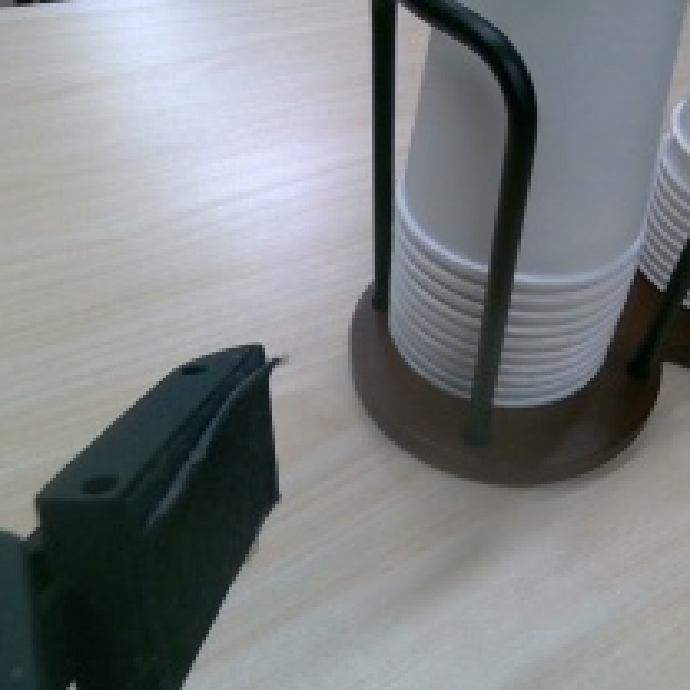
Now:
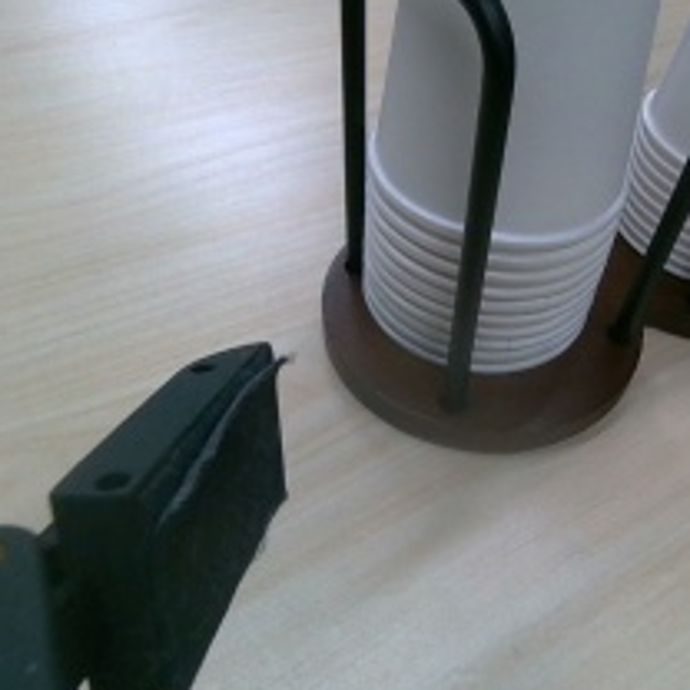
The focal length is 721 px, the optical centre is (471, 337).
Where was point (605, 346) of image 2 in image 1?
[624, 381]
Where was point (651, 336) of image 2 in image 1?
[670, 371]
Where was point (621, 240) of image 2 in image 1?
[641, 277]
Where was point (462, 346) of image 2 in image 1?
[486, 381]
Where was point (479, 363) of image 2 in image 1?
[501, 398]
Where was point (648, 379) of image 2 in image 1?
[667, 414]
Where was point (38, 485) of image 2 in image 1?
hidden
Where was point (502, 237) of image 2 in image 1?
[525, 278]
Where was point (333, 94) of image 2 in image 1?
[360, 133]
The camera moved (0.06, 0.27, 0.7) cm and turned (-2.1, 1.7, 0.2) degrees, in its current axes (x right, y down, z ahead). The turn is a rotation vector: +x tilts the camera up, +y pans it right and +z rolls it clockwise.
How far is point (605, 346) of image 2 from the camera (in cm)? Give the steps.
In image 1: (624, 381)
Lens distortion: small
Corrected for the turn = (624, 381) rotated by (2.1, -1.7, -0.2) degrees = (602, 354)
Parallax in y = 354 - 346 = 8 px, too small to triangulate
Estimated depth ~ 23.3 cm
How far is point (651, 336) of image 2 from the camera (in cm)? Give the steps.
In image 1: (670, 371)
Lens distortion: small
Corrected for the turn = (670, 371) rotated by (2.1, -1.7, -0.2) degrees = (647, 344)
Parallax in y = 344 - 336 = 8 px, too small to triangulate
Estimated depth ~ 25.6 cm
